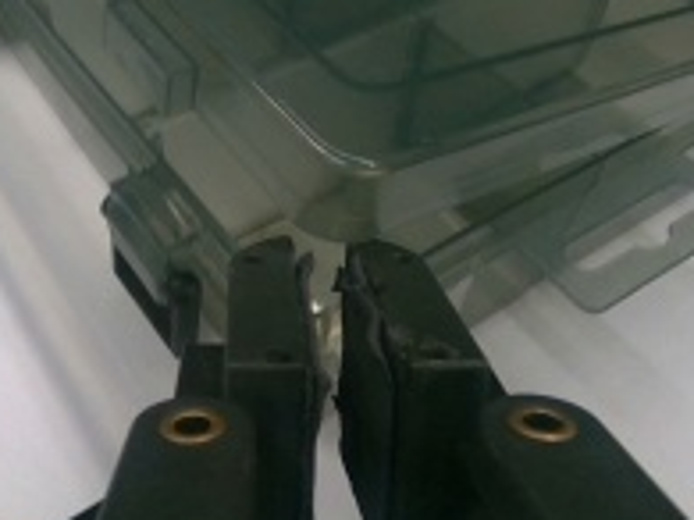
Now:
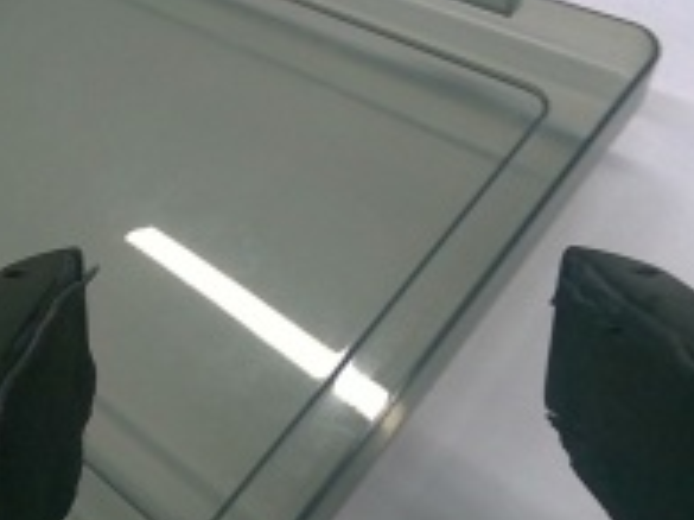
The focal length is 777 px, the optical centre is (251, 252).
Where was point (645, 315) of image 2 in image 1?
on the gripper
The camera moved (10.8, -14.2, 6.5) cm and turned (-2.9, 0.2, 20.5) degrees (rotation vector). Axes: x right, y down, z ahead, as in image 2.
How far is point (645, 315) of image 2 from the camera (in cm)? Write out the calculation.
Match in image 1: it moves with the camera, so can't triangulate
Estimated depth ≈ 7.8 cm
